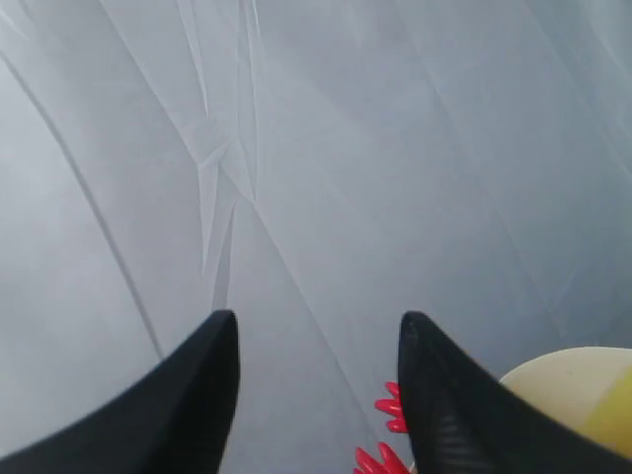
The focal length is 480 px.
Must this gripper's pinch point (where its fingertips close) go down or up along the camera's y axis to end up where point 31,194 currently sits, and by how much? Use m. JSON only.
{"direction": "up", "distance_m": 0.048}

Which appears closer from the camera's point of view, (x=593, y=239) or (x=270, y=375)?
(x=270, y=375)

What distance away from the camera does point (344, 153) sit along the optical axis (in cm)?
49.0

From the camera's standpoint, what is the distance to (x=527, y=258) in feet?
1.832

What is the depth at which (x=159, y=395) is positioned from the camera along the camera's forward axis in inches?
3.11

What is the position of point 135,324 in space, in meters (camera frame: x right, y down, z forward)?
(-0.148, 0.090, 0.403)

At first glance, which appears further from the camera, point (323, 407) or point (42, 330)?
point (323, 407)

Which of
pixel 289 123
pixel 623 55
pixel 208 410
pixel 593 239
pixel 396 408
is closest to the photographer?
pixel 208 410

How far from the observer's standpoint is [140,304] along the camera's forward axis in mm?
406

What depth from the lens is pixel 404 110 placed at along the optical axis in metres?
0.523

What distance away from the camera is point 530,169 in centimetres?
57.6

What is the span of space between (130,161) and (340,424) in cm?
30.6

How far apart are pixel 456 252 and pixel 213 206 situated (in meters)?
0.264

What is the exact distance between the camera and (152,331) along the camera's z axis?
1.337 feet

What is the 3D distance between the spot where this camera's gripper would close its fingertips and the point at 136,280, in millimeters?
324

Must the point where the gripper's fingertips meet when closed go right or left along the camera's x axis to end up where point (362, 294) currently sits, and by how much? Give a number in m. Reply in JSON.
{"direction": "right", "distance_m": 0.046}

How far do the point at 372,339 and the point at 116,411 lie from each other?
42.6 centimetres

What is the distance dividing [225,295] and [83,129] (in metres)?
0.182

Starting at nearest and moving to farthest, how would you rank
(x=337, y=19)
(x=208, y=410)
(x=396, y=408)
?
(x=208, y=410), (x=396, y=408), (x=337, y=19)

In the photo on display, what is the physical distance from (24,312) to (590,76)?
0.677m

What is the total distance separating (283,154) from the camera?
0.466 m

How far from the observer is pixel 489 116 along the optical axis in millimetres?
564

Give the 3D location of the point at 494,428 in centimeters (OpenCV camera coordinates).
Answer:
(2.6, 3.0, 7.0)

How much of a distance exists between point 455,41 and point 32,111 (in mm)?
436

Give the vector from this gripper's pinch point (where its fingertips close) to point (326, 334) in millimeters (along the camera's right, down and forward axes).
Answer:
(9, 82, 344)

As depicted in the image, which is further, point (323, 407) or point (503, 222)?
point (503, 222)

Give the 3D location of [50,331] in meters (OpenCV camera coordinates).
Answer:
(-0.206, 0.091, 0.383)
